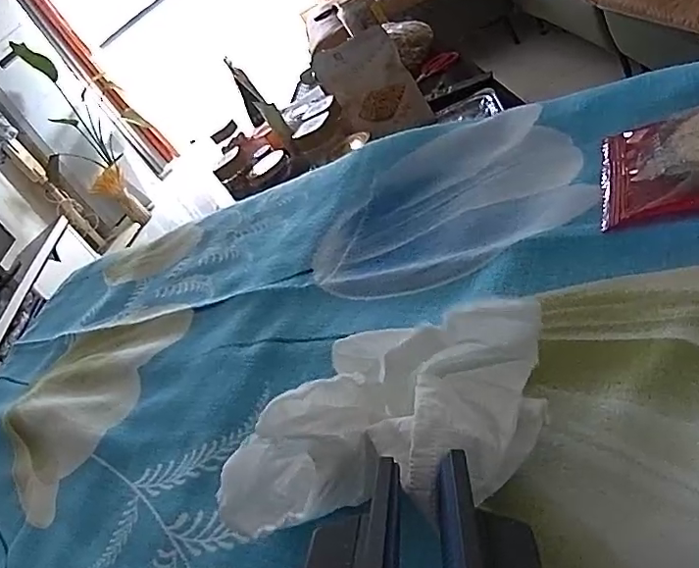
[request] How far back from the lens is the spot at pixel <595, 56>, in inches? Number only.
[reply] 68.5
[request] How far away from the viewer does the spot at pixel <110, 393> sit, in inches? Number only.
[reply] 11.3
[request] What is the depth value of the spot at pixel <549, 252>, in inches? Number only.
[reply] 7.2
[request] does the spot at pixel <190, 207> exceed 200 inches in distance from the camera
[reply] no
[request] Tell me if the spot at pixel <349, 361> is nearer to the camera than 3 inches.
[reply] no
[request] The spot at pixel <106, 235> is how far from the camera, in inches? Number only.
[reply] 124.8
